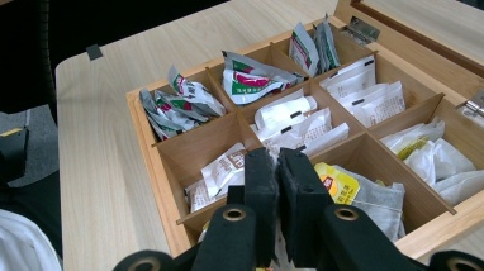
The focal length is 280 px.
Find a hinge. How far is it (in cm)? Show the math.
Location: (360, 31)
Opposite edges: (356, 41), (366, 23)
Span in pixels = sqrt((366 - 356)^2 + (41 - 23)^2) = 21 px
Physical span ≈ 1.9 cm
Depth = focal length * physical span / span in pixels = 280 * 1.9 / 21 = 25.3 cm
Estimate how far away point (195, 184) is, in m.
0.26
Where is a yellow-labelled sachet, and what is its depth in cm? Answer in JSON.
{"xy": [341, 185], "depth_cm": 18.1}
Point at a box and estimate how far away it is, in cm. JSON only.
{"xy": [442, 81], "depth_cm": 21.2}
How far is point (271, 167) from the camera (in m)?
0.11
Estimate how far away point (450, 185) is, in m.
0.17
